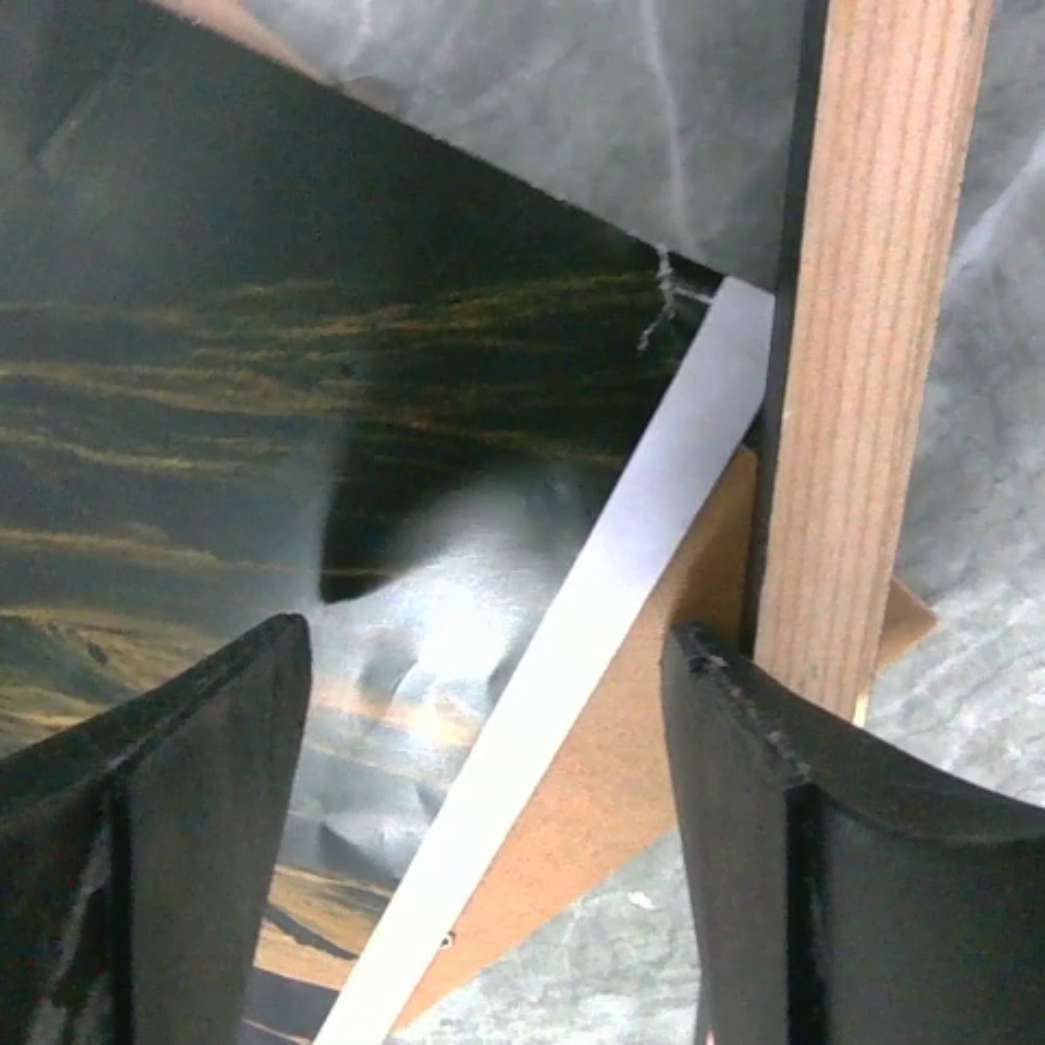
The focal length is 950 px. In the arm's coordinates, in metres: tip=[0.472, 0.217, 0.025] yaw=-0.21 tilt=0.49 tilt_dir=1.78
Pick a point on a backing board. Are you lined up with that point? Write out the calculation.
Backing board: pixel (628, 763)
Where the gripper would land: (494, 617)
Offset right in the image ≈ 0.023 m
Offset up in the image ≈ -0.028 m
Image right, in the arm's axes = (cos(yaw), sin(yaw)) = (cos(-0.21), sin(-0.21)) = (0.978, -0.208)
Image up, in the arm's axes = (-sin(yaw), cos(yaw)) = (0.208, 0.978)
Move = offset right × image right + offset up × image up = 0.023 × (0.978, -0.208) + (-0.028) × (0.208, 0.978) = (0.017, -0.032) m
Goal = tip + move = (0.472, 0.217) + (0.017, -0.032) = (0.489, 0.185) m
Distance to move = √(0.017² + (-0.032)²) = 0.036 m
Lined up (within 0.02 m)? 0.036 ≥ 0.02, so no
